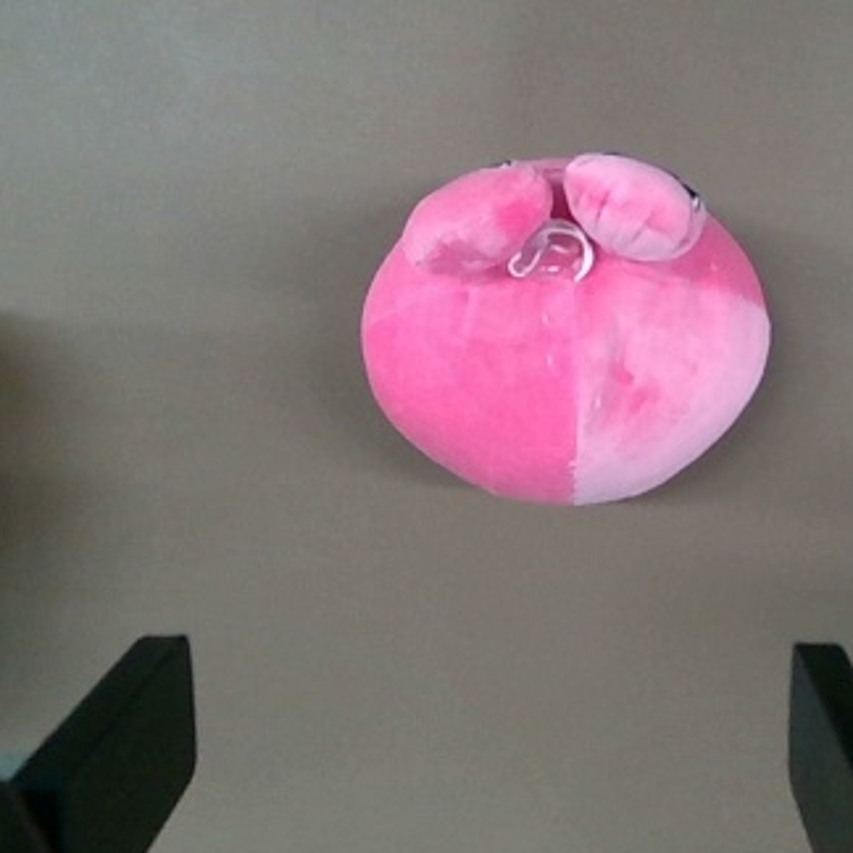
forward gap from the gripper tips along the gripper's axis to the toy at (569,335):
9.9 in
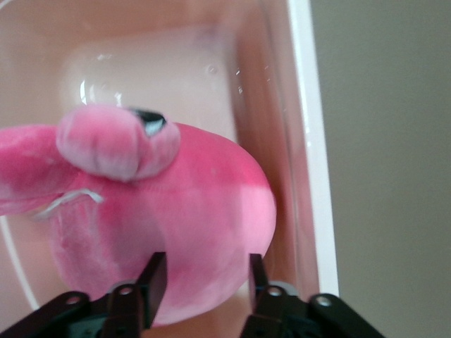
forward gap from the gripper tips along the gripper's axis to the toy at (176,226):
0.3 in
